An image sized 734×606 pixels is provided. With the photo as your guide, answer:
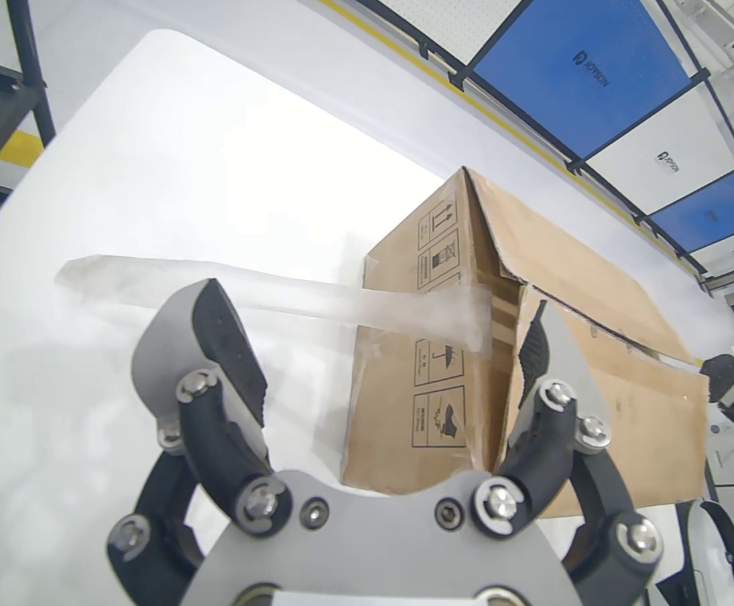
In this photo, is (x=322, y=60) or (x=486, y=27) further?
(x=486, y=27)

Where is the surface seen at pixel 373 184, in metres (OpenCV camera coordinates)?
(0.010, -0.163, 0.433)

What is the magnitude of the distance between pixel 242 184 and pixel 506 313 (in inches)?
11.24

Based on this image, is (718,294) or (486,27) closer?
(486,27)

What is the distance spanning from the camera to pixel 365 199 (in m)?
0.415

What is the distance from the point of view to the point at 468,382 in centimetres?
18.4

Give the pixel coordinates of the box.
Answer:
(570, 295)

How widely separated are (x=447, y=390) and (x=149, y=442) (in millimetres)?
206

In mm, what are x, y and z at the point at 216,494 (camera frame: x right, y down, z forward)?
(-32, 41, 70)

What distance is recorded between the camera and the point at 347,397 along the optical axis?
1.016ft

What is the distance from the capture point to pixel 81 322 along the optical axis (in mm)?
228

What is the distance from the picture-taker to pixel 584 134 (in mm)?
2427

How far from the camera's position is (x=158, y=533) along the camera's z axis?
70mm

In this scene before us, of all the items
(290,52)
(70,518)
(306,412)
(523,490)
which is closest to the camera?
(523,490)

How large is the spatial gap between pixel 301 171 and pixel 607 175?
11.421ft

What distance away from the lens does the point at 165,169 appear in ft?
0.971

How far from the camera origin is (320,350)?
12.30 inches

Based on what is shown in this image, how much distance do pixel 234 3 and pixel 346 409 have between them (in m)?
1.877
